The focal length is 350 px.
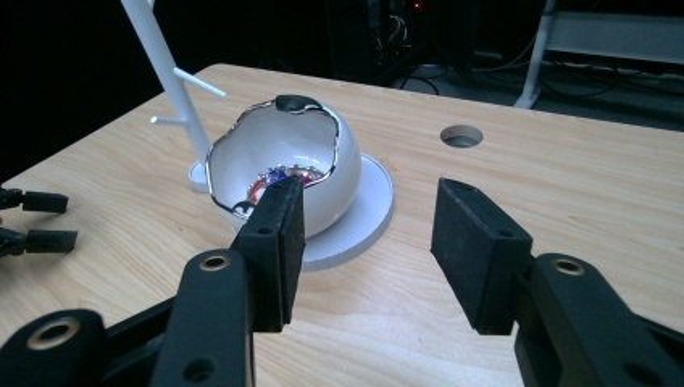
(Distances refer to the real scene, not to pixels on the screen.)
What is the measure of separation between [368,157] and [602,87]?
5.843 ft

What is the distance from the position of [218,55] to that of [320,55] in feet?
1.751

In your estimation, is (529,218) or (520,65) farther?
(520,65)

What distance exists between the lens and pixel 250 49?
5.025 ft

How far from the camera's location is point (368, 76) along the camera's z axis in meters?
1.681

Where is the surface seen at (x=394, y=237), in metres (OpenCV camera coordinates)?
(0.049, 0.041, 0.326)

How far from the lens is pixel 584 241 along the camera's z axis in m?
0.296

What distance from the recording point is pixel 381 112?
1.618 feet

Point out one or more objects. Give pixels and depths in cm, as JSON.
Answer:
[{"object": "stand", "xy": [175, 76], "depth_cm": 34.4}]

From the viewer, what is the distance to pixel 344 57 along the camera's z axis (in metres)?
1.638

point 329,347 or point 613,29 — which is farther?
point 613,29

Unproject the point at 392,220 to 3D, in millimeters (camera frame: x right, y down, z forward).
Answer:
(50, 26, 343)

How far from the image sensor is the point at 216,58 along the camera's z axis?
1386mm

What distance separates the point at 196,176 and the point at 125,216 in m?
0.092

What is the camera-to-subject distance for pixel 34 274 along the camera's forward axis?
0.357m

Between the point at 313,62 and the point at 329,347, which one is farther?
the point at 313,62

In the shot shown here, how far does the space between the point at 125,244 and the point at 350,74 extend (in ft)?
4.905

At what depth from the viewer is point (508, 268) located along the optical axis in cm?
7.4
